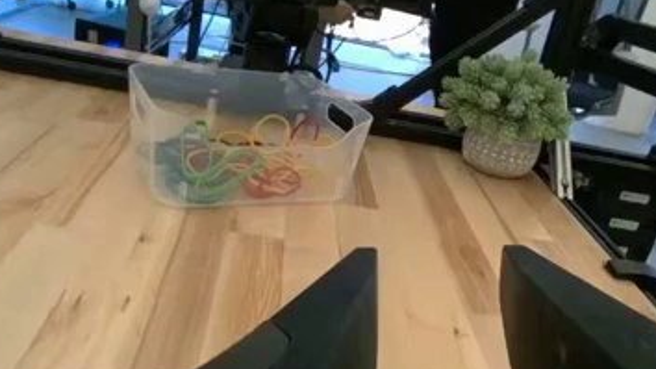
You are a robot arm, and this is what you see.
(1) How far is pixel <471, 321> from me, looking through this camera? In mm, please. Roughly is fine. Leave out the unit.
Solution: 426
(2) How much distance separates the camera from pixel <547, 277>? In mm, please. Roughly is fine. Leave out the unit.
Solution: 88
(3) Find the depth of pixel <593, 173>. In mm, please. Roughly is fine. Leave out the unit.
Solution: 791
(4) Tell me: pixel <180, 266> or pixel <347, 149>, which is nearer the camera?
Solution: pixel <180, 266>
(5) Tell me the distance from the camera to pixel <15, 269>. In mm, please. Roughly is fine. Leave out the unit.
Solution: 392
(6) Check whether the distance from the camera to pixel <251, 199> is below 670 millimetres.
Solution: yes
